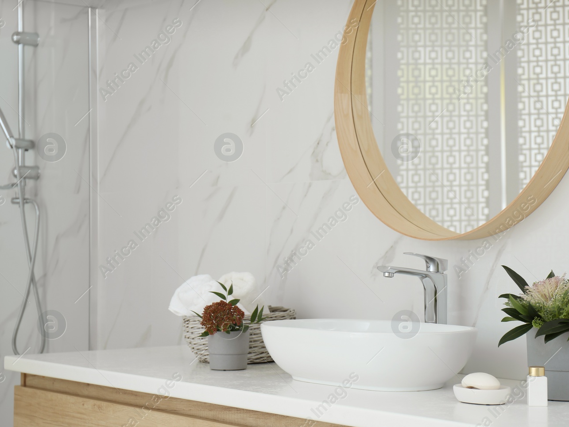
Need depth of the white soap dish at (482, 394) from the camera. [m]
1.88 metres

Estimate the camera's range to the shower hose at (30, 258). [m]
3.06 metres

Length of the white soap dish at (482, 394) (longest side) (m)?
0.10 metres

